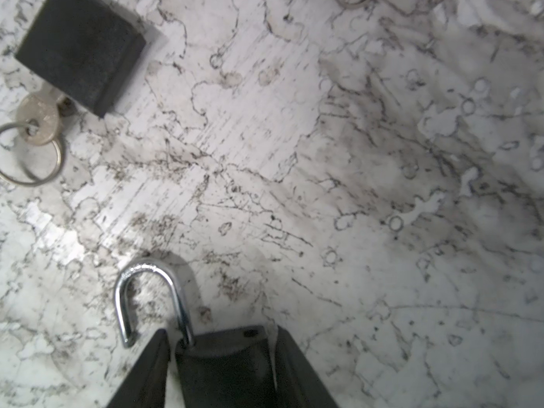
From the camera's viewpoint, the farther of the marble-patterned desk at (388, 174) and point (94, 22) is the marble-patterned desk at (388, 174).
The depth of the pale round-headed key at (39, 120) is 72 mm.
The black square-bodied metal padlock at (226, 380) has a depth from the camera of 85 mm.
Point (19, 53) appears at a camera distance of 67 mm.
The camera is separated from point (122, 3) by 81 mm.
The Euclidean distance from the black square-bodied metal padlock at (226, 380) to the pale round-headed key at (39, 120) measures 99 mm.
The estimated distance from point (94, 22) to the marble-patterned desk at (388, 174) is 109 mm.
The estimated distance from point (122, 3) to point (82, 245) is 81 mm.
